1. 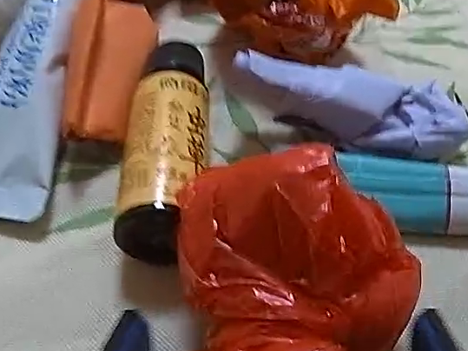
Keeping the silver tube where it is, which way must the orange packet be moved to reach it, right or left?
left
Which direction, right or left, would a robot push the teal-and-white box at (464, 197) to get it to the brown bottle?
left
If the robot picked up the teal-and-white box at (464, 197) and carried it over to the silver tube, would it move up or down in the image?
up
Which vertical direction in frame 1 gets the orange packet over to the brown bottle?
down
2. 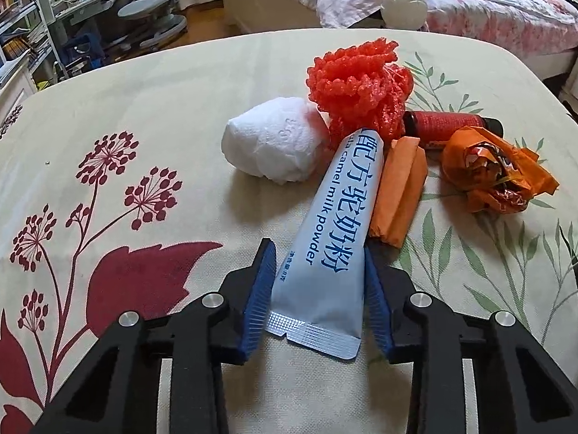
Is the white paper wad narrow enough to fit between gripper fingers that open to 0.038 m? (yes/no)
No.
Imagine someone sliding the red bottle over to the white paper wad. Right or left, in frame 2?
left
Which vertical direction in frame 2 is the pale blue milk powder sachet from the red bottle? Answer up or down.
down
